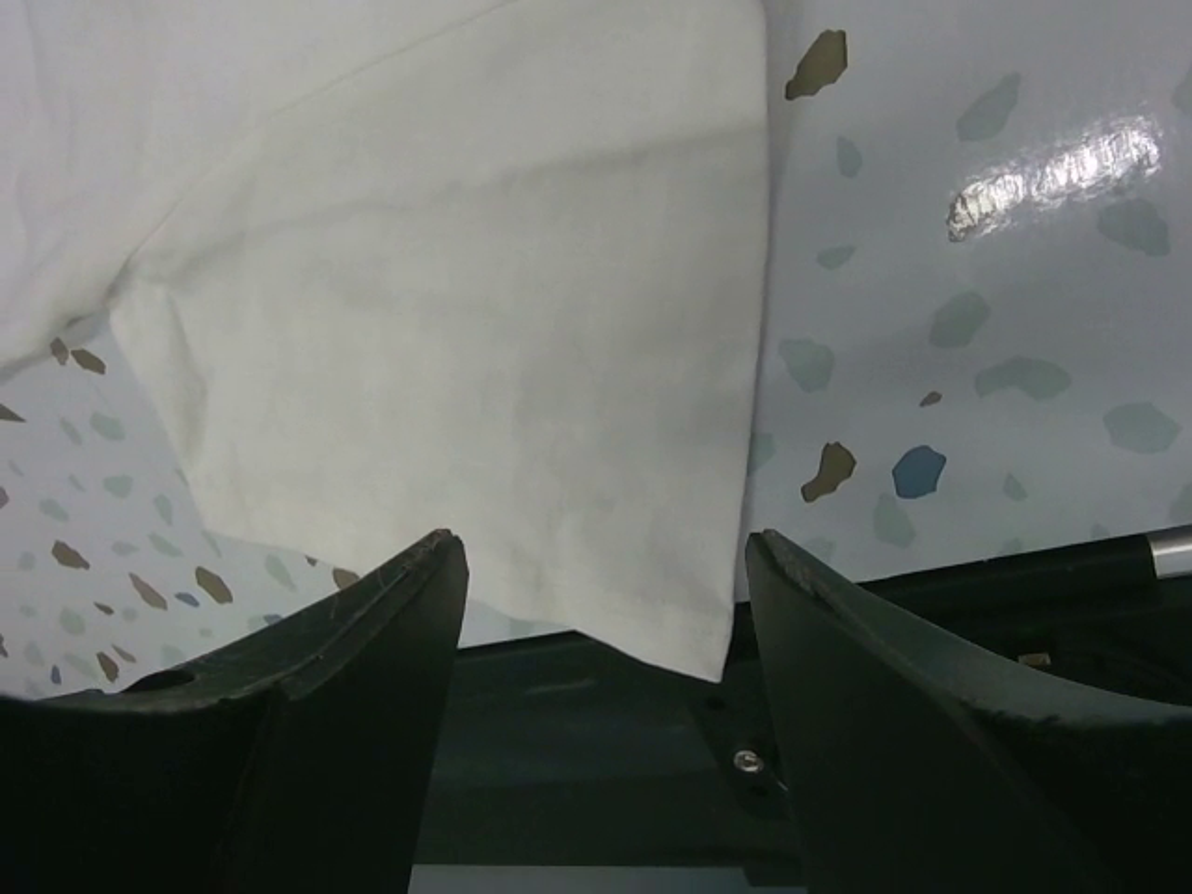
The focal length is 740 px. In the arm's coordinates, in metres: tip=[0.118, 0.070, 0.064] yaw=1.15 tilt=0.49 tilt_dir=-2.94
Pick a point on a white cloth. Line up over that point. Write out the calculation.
White cloth: at (453, 297)
Where the gripper would land: (671, 426)
Offset right in the image: about -0.061 m
Offset up in the image: about 0.032 m
Image right, in the arm's axes = (cos(yaw), sin(yaw)) = (cos(1.15), sin(1.15)) = (0.408, 0.913)
Image up, in the arm's axes = (-sin(yaw), cos(yaw)) = (-0.913, 0.408)
Move = offset right * image right + offset up * image up = -0.061 * (0.408, 0.913) + 0.032 * (-0.913, 0.408) = (-0.054, -0.043) m
Goal = tip + move = (0.118, 0.070) + (-0.054, -0.043) = (0.064, 0.027) m
Distance to move = sqrt((-0.054)^2 + (-0.043)^2) = 0.069 m
Already lined up (within 0.02 m)? 0.069 >= 0.02, so no
